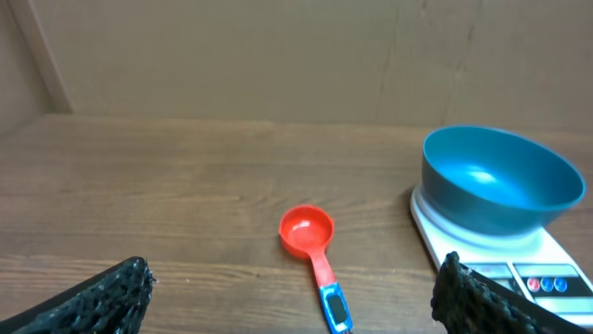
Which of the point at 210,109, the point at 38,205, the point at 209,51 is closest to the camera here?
the point at 38,205

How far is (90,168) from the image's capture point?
49.0 centimetres

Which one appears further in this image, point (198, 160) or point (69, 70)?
point (69, 70)

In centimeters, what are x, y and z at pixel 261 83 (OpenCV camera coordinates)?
(-7.2, -16.9, 61.0)

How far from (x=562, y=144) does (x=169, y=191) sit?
0.746 meters

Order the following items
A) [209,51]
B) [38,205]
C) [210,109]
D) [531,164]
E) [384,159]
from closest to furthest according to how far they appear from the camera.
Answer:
[531,164] < [38,205] < [384,159] < [209,51] < [210,109]

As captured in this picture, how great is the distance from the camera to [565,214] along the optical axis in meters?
0.428

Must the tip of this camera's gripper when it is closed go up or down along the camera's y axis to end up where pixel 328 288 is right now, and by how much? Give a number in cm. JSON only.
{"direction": "down", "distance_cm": 8.8}

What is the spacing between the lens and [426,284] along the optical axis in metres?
0.330

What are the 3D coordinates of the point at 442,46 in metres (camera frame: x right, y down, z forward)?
(0.273, -0.227, 0.563)

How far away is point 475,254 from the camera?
336 millimetres

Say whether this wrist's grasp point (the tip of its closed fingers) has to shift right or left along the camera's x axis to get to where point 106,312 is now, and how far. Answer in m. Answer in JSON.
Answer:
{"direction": "left", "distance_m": 0.047}

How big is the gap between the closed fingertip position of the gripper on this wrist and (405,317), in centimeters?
25.9

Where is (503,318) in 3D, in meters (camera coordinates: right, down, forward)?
(0.046, 0.034, 0.066)

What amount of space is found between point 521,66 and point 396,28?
0.863 ft

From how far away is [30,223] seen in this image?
0.388 metres

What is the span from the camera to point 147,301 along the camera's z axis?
95 mm

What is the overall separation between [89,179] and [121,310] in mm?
473

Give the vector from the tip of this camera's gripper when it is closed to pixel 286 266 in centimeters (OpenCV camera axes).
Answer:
(-1.1, 8.0, 24.9)

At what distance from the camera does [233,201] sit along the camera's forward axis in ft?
1.421

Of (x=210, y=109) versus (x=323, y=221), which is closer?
(x=323, y=221)

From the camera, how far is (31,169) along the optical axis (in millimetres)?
484

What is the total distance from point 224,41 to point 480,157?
18.75 inches

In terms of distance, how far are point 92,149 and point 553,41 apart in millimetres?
867

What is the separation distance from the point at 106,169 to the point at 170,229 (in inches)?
7.73

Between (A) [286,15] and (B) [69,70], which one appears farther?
(B) [69,70]

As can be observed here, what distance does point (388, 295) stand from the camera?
1.045ft
